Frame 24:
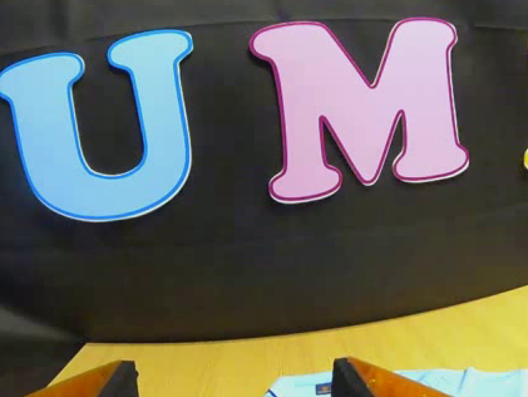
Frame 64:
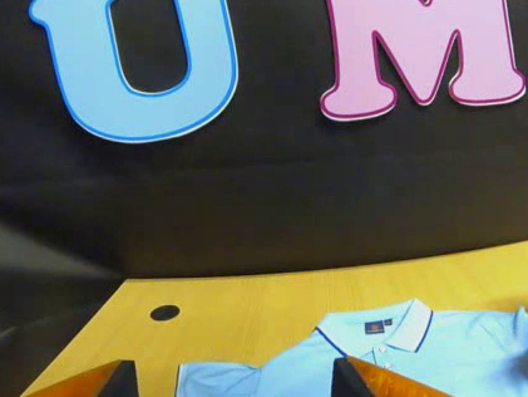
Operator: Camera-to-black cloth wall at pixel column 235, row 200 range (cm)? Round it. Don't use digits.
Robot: Sixty-eight centimetres.
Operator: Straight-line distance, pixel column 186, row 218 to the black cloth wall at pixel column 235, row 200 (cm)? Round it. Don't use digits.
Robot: Ten centimetres.
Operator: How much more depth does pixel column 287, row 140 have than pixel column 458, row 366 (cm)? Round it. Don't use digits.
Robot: Twenty centimetres.
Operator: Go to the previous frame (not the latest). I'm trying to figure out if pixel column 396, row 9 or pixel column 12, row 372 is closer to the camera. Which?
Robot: Pixel column 396, row 9.
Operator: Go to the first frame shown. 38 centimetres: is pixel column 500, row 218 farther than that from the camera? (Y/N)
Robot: Y.
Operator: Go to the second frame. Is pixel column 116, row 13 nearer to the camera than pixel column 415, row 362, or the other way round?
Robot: Pixel column 415, row 362.
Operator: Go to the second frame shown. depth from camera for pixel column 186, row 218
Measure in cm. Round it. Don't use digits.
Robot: Seventy-one centimetres.
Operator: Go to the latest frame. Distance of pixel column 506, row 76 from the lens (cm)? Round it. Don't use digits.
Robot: Fifty-five centimetres.
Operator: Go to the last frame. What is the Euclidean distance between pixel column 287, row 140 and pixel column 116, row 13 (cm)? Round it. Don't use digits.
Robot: Thirty-six centimetres.
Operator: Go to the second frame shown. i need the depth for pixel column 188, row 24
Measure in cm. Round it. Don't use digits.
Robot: Fifty-four centimetres.
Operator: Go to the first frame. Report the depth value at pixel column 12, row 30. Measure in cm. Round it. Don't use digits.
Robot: Fifty-four centimetres.
